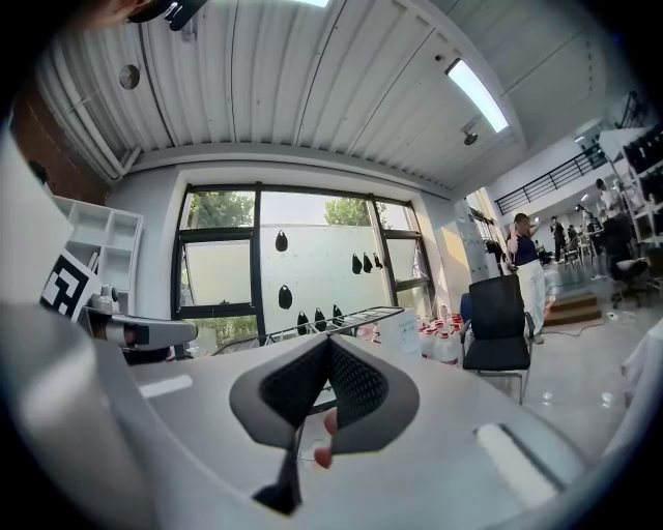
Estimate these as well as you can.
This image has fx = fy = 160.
Q: How far is the point at 283,223 from where the picture was taken?
A: 6.1 ft
Q: Determine whether the point at 224,251 or the point at 455,354 is closer to the camera.
A: the point at 455,354
Q: Distance of the point at 379,204 from camera < 20 ft? Write 1 for yes and 0 for no.
A: 1
Q: How much distance separates the camera from the point at 451,343?
A: 4.0 ft
Q: please estimate depth for the point at 421,314
A: 7.9 ft
